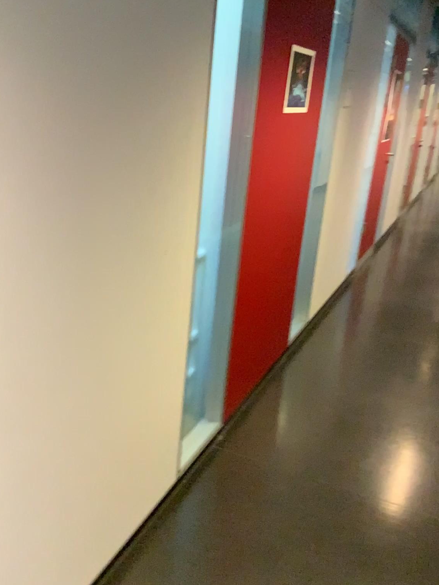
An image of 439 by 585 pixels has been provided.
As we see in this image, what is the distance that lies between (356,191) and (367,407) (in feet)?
5.42

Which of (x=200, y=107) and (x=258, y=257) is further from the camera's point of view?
(x=258, y=257)

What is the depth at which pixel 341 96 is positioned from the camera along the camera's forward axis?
366 centimetres

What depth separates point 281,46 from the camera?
8.45 ft

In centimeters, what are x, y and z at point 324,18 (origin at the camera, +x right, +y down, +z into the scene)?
(47, -123, 272)

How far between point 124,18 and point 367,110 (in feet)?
9.31

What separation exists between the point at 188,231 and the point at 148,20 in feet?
2.13

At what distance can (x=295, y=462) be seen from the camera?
8.92 feet

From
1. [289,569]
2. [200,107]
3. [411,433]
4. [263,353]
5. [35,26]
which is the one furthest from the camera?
[263,353]

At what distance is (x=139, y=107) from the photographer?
1569 millimetres

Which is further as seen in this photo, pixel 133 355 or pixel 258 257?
pixel 258 257

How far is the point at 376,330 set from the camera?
14.2 feet

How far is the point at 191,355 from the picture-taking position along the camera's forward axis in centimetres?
268

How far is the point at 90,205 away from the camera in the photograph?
1466 millimetres

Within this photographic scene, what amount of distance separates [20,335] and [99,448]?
1.86 feet

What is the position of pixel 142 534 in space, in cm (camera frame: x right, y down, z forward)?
(-27, 86, 219)

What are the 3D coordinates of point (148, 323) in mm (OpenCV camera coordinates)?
(-220, 98, 1907)

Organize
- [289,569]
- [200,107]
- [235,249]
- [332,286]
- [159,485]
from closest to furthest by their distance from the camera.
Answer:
[200,107] → [289,569] → [159,485] → [235,249] → [332,286]

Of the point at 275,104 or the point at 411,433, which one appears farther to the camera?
the point at 411,433

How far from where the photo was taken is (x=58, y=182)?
1.33 metres

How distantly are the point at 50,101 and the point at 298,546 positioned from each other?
1743 millimetres

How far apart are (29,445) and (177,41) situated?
44.6 inches

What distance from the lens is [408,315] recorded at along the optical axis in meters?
4.70
